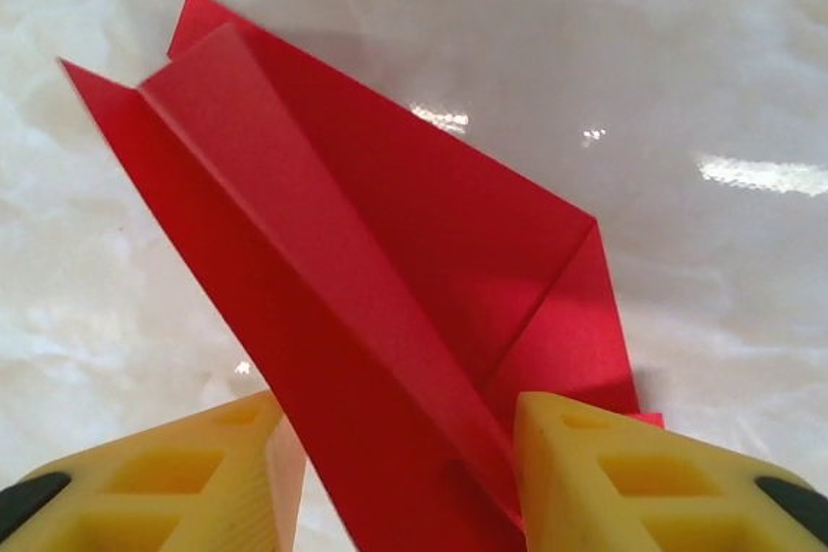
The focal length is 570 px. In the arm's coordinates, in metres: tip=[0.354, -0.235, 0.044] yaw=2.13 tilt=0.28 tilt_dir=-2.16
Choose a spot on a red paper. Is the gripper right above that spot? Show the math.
Red paper: at (405, 285)
Spot straight below the gripper: (423, 360)
Offset right in the image ≈ -0.005 m
Offset up in the image ≈ 0.015 m
Image right, in the arm's axes = (cos(yaw), sin(yaw)) = (cos(2.13), sin(2.13)) = (-0.531, 0.848)
Image up, in the arm's axes = (-sin(yaw), cos(yaw)) = (-0.848, -0.531)
Move = offset right × image right + offset up × image up = -0.005 × (-0.531, 0.848) + 0.015 × (-0.848, -0.531) = (-0.010, -0.012) m
Goal = tip + move = (0.354, -0.235) + (-0.010, -0.012) = (0.344, -0.247) m
Distance to move = √((-0.010)² + (-0.012)²) = 0.016 m
Lined up (within 0.02 m)? 0.016 < 0.02, so yes
